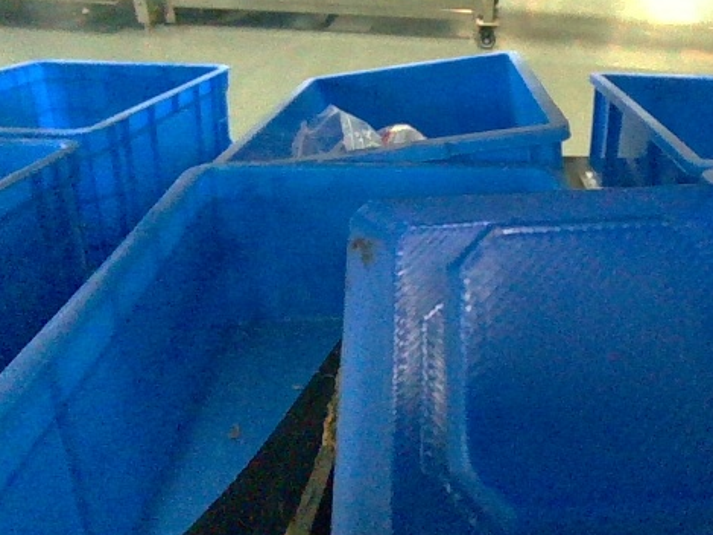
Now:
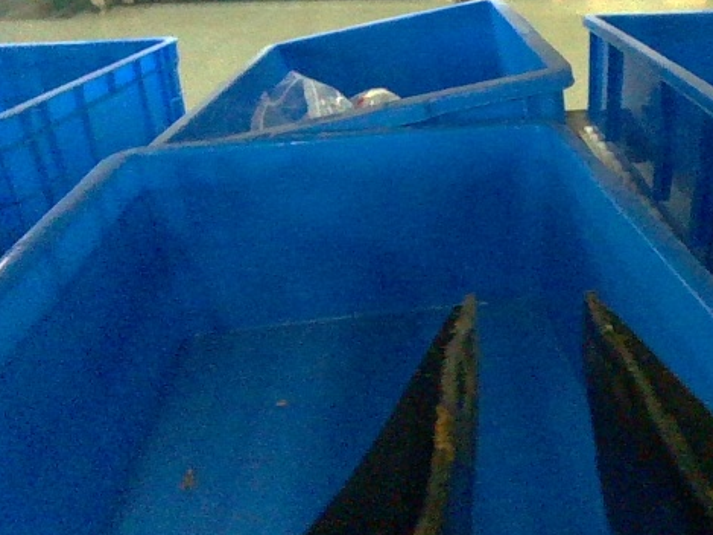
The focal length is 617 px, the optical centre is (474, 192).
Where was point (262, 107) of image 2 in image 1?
[301, 133]
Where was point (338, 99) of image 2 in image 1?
[369, 132]
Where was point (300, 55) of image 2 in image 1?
[336, 90]
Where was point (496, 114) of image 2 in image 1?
[504, 158]
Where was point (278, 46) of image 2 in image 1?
[318, 80]
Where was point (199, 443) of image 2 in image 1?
[243, 405]
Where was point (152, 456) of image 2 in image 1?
[205, 412]
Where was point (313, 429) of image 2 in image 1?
hidden
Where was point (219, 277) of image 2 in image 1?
[264, 275]
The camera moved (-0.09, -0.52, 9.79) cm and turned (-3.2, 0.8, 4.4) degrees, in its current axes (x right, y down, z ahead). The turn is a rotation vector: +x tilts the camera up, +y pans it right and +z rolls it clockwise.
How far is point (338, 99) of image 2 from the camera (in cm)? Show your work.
Same point in image 1: (369, 132)
Lens distortion: small
Without the rotation = (369, 132) rotated by (3.2, -0.8, -4.4) degrees = (354, 105)
Disparity in x = 354 - 338 = 16 px
Pixels from centre = 354 - 474 = -120 px
Depth = (focal length * move right - pixels from centre * move ahead) / disparity = (617 * (-0.09) - (-120) * 9.79) / 16 = (-55.53 - (-1174.8)) / 16 = 1119.27 / 16 = 70.0 cm
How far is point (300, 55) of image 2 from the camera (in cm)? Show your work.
Same point in image 1: (336, 90)
Lens distortion: small
Without the rotation = (336, 90) rotated by (3.2, -0.8, -4.4) degrees = (317, 65)
Disparity in x = 317 - 300 = 17 px
Pixels from centre = 317 - 474 = -157 px
Depth = (focal length * move right - pixels from centre * move ahead) / disparity = (617 * (-0.09) - (-157) * 9.79) / 17 = (-55.53 - (-1537.03)) / 17 = 1481.5 / 17 = 87.1 cm
